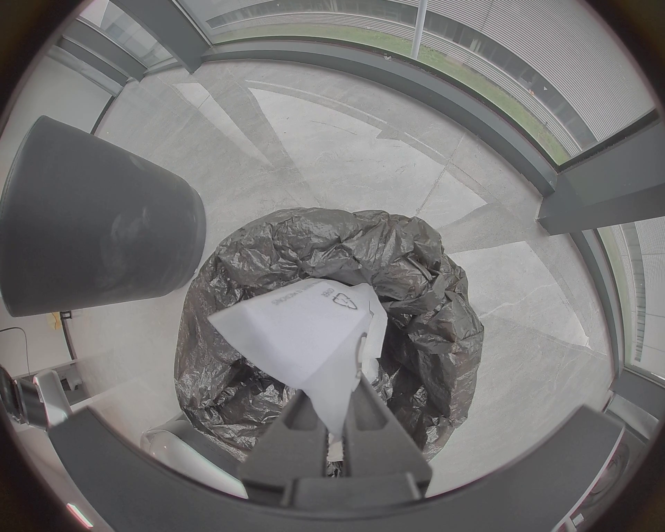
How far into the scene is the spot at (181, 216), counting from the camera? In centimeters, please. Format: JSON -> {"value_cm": 29.9}
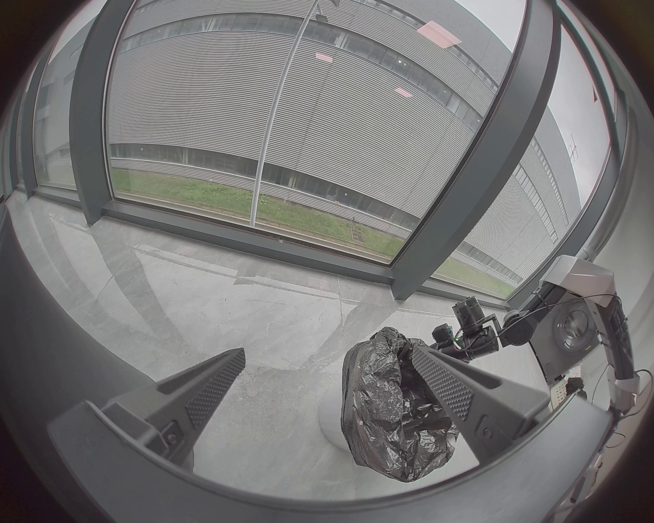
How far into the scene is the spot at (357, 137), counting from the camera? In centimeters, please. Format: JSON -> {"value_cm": 45.5}
